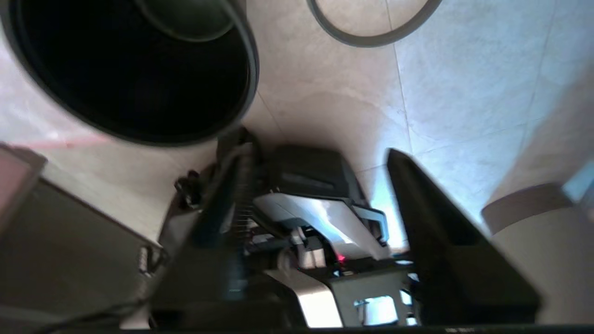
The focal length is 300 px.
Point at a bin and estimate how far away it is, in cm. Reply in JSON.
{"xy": [139, 69], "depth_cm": 47.5}
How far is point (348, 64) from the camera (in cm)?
64.8
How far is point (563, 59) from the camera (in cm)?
66.6
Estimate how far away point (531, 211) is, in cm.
97.4
